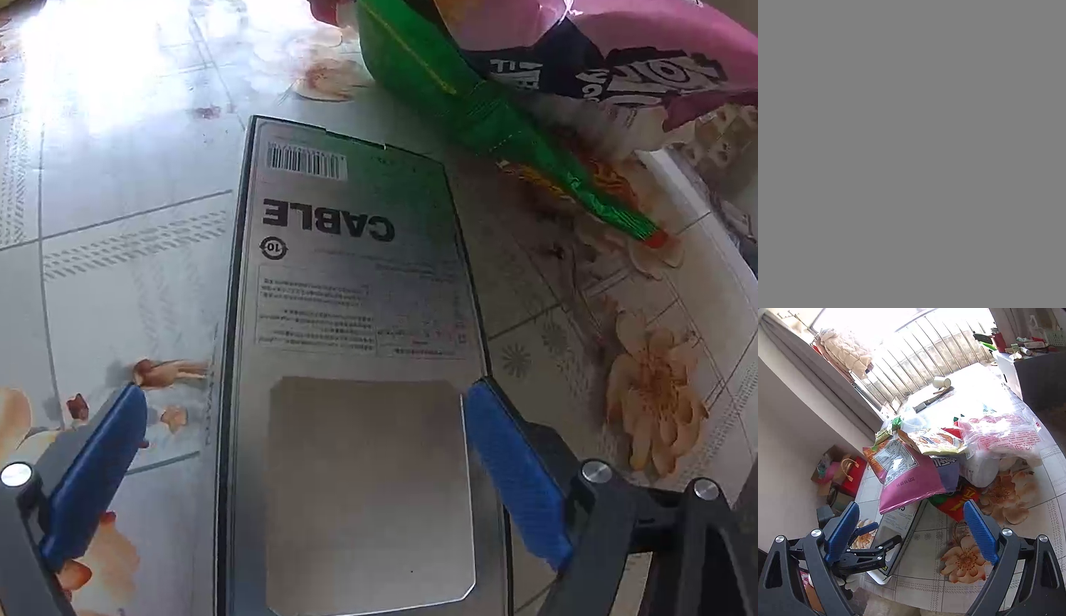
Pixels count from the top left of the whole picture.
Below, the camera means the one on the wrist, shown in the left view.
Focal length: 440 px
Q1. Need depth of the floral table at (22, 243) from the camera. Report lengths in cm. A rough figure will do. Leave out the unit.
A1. 13

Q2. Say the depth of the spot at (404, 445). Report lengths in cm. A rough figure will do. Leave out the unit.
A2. 11

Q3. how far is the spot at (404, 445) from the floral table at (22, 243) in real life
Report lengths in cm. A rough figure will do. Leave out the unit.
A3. 15

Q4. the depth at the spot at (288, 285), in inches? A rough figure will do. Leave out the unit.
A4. 5

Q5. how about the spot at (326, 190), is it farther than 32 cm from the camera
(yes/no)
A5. no

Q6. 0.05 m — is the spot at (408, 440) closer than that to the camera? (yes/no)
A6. no

